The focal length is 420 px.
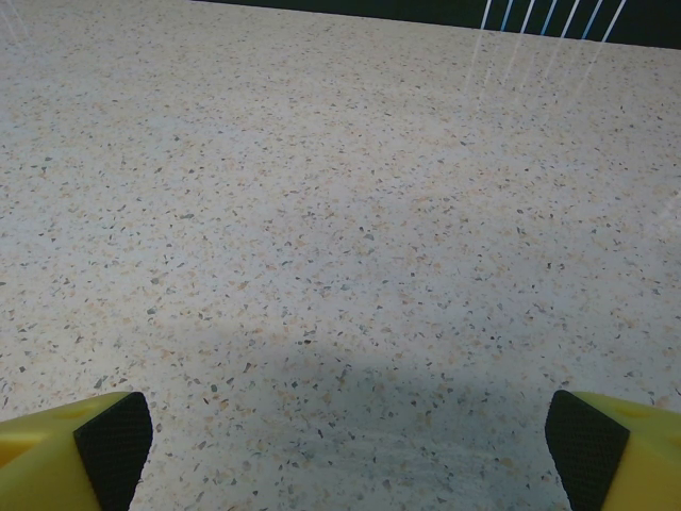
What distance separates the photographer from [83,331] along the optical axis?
7.30 inches

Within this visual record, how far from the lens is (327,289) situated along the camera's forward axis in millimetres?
203

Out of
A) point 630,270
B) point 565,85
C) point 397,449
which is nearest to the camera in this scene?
point 397,449

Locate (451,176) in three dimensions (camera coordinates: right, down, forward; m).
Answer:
(0.068, -0.052, 0.257)

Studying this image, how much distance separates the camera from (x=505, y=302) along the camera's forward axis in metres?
0.20

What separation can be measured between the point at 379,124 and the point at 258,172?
9.5cm

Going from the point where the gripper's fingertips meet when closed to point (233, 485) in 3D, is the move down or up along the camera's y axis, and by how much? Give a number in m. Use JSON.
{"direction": "down", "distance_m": 0.047}

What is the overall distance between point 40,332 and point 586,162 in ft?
1.05

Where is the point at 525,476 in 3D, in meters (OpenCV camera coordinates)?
(0.068, 0.080, 0.153)

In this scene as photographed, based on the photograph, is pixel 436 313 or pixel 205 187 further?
pixel 205 187

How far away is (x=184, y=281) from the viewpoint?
0.20 m

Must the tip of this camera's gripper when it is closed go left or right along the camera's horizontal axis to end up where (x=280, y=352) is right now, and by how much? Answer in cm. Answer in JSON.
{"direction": "left", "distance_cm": 2.8}

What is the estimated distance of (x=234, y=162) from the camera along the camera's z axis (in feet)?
0.85

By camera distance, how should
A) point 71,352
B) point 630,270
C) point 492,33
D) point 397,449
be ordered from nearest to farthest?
point 397,449 → point 71,352 → point 630,270 → point 492,33

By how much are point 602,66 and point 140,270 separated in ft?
1.29

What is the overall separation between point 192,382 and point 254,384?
26mm

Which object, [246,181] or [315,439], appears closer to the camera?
[315,439]

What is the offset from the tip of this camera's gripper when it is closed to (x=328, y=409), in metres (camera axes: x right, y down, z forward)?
(-0.007, 0.025, 0.074)

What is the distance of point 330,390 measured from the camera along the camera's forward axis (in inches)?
6.77

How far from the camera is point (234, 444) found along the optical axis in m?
0.16

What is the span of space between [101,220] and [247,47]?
0.21 m

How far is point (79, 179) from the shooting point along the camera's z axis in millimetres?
247

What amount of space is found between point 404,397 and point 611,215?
0.17 m

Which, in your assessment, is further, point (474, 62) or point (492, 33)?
point (492, 33)

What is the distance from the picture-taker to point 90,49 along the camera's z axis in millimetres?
347

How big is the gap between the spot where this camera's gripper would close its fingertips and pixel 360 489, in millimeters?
74

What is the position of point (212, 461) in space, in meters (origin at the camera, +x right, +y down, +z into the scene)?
(-0.048, 0.075, 0.154)
